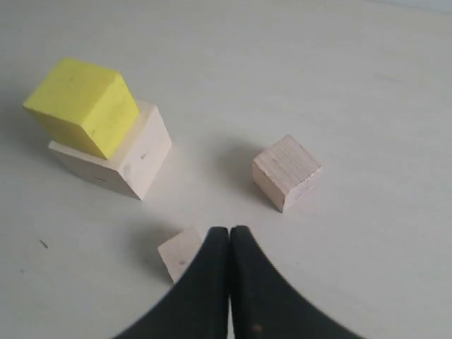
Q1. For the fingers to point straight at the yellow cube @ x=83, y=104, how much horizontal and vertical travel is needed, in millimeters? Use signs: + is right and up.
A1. (-115, 14)

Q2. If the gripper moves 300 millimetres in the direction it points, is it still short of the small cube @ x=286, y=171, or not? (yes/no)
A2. no

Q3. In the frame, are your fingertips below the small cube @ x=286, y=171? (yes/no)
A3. yes

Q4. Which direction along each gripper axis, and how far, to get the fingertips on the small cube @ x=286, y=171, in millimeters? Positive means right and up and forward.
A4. (60, -57, 209)

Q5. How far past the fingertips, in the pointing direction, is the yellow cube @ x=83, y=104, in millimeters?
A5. 184

